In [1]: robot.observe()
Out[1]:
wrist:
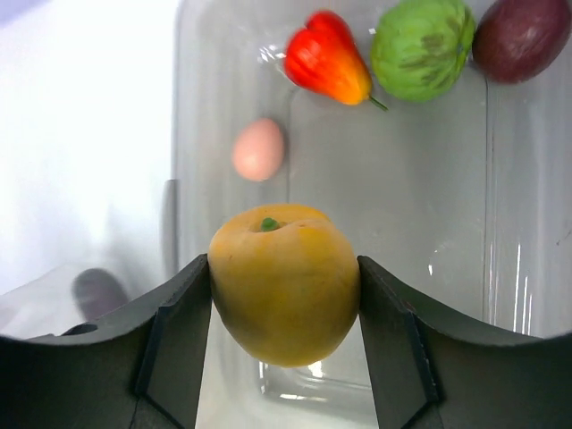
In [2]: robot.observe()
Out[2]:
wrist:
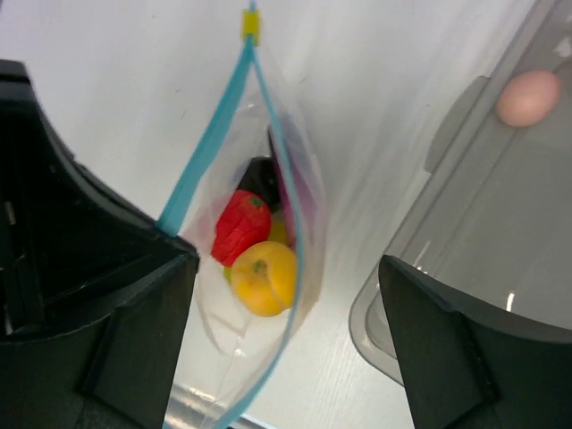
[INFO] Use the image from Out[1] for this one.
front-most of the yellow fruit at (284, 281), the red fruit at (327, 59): The yellow fruit.
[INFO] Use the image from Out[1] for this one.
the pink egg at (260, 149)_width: 4.7 cm.
